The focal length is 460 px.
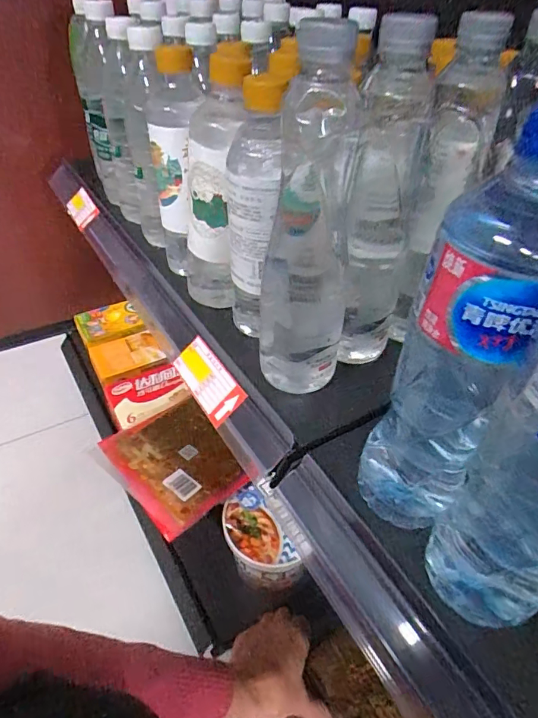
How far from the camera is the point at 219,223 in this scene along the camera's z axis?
39.8cm

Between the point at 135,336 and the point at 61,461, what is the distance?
0.811 feet

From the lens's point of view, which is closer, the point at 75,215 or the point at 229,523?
the point at 229,523

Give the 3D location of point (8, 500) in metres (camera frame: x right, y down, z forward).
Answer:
(-0.423, 0.229, 0.749)

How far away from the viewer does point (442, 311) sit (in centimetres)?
20.0

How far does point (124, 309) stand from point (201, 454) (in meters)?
0.435

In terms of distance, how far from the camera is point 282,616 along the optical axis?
511mm

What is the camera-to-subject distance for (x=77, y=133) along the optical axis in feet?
2.233

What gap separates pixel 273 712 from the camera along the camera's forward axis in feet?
1.354

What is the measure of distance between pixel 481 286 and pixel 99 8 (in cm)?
52.6

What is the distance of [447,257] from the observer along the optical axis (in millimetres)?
189

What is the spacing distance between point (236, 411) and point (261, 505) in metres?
0.201

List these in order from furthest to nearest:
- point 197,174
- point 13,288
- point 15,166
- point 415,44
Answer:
point 13,288
point 15,166
point 197,174
point 415,44

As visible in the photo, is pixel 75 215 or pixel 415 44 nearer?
pixel 415 44

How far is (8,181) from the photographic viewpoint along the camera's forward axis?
0.778m

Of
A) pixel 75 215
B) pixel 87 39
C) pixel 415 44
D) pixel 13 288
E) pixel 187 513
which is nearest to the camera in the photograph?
pixel 415 44

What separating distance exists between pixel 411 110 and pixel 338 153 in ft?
0.205

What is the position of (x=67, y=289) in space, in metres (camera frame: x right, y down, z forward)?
(-0.425, -0.147, 0.970)

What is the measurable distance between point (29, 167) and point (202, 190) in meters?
0.539

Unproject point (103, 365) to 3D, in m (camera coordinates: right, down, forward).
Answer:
(-0.279, 0.011, 0.777)

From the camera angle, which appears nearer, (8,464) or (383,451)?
(383,451)

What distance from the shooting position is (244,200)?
0.341 metres

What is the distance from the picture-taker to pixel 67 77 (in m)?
0.566
